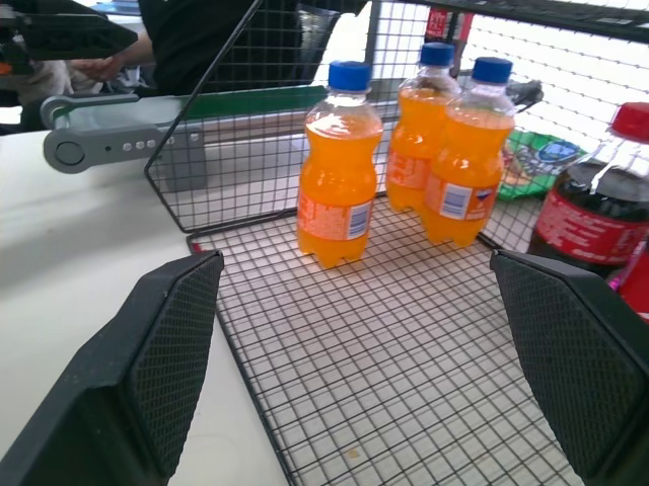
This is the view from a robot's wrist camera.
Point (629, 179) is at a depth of 22.9 centimeters.
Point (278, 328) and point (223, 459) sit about 9.3 centimeters from each other.
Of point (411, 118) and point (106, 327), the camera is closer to point (106, 327).
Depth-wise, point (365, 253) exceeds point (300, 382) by 11.3 centimeters.
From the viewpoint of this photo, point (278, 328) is 27.9 centimeters away.
